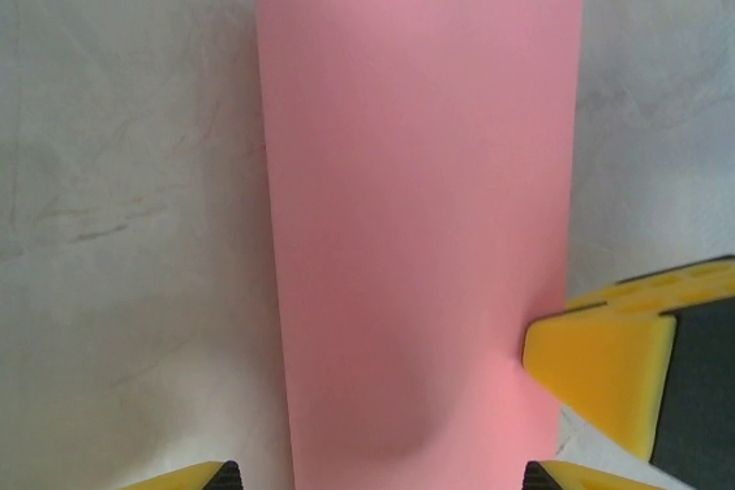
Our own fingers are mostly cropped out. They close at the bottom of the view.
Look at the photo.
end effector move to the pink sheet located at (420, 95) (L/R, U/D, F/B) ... right 0.9 centimeters / up 6.2 centimeters / forward 5.4 centimeters
